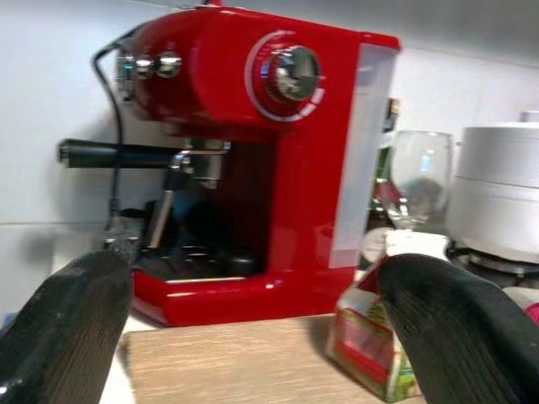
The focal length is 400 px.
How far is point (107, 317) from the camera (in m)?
0.08
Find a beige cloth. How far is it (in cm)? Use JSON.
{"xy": [241, 392], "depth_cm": 27.6}
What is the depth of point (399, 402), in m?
0.28
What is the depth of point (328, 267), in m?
0.40
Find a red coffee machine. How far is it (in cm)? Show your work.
Location: (280, 98)
Edges: (205, 323), (266, 14)
Apparent size = sqrt((266 - 205)^2 + (323 - 14)^2) = 315 px
Real size ≈ 26.8 cm
Distance = focal length * real size / apparent size = 400 * 26.8 / 315 = 34.0 cm
